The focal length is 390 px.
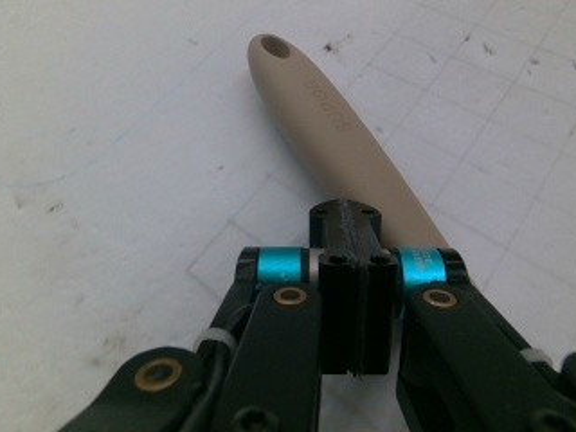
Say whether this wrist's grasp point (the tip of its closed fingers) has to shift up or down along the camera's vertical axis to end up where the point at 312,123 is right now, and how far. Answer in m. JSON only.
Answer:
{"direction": "up", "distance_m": 0.031}

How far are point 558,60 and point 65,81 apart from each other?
0.619ft

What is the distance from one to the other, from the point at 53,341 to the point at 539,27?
196mm

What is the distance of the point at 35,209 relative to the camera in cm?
13.4

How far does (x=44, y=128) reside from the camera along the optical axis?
0.151 m

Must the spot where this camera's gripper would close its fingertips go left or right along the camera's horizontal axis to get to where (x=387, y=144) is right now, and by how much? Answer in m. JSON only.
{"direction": "right", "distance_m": 0.019}

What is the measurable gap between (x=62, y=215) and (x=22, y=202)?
17 millimetres

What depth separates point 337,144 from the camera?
99 millimetres

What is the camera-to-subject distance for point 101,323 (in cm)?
11.4

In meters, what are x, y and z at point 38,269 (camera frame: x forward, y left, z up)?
(0.124, 0.077, -0.016)

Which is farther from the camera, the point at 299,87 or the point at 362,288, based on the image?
the point at 299,87

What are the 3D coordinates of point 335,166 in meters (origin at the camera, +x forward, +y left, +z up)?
(0.097, -0.012, 0.012)

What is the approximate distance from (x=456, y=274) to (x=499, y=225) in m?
0.047

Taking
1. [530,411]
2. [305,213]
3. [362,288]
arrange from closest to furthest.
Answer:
1. [530,411]
2. [362,288]
3. [305,213]

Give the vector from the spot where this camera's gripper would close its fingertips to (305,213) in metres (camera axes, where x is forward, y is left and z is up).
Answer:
(0.008, 0.009, 0.008)

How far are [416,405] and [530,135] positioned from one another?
98mm

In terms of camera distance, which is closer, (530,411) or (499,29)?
(530,411)

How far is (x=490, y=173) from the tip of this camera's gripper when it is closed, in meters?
0.053

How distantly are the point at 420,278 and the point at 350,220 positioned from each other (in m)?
0.020

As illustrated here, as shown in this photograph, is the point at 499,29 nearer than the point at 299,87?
No

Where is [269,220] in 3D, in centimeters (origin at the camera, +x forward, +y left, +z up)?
(12.1, 0.6, -0.1)

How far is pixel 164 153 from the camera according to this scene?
138mm

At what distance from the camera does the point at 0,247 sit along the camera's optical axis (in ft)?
0.424

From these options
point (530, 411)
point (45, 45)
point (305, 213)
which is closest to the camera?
point (530, 411)

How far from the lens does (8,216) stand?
0.135 metres

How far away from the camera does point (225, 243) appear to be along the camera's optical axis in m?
0.120

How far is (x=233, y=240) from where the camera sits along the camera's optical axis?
12.0 centimetres
